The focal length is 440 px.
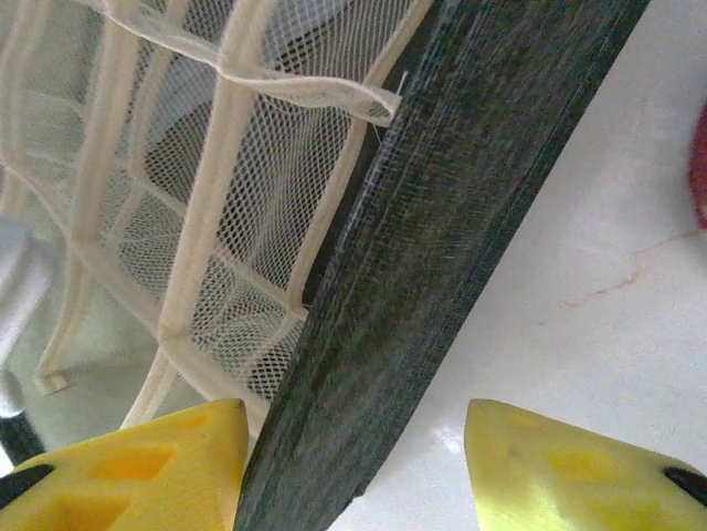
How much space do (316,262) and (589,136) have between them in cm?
11.9

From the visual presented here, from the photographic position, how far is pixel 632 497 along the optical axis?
0.058 meters

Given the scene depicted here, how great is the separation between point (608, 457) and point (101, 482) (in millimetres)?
76

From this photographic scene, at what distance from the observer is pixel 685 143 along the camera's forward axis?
0.405ft

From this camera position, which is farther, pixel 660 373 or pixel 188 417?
pixel 660 373

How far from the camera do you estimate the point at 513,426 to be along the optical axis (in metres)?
0.077

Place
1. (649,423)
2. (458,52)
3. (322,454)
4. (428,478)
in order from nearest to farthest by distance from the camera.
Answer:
(458,52) → (322,454) → (649,423) → (428,478)

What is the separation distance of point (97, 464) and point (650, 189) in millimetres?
153

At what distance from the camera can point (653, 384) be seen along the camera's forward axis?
133mm

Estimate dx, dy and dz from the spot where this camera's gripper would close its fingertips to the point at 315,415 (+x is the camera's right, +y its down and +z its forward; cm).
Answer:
(-0.9, 0.0, 0.2)

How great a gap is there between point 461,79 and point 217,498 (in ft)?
0.269

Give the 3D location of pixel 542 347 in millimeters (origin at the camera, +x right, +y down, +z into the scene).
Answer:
(67, 29, 151)

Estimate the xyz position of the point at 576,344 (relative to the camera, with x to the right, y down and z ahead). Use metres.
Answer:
(0.076, 0.027, 0.145)

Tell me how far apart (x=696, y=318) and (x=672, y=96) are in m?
0.065

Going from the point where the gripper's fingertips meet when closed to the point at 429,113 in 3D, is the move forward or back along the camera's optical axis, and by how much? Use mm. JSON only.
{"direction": "back", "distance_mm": 26}

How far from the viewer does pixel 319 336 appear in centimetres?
7.8

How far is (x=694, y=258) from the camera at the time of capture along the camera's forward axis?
12.5 cm

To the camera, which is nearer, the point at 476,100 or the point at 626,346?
the point at 476,100

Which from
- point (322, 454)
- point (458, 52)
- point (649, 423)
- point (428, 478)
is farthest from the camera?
point (428, 478)

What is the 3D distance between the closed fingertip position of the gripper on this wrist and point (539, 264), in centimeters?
9.1

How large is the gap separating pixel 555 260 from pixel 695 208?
4.0cm

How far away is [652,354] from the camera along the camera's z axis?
133 millimetres

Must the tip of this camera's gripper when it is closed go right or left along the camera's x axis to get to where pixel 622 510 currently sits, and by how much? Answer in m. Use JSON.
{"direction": "right", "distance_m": 0.036}

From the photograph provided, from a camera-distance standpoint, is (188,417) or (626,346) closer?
(188,417)

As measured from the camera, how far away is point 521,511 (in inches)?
2.55

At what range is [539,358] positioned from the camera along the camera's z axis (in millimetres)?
152

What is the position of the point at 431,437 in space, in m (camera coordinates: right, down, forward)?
(0.033, 0.072, 0.180)
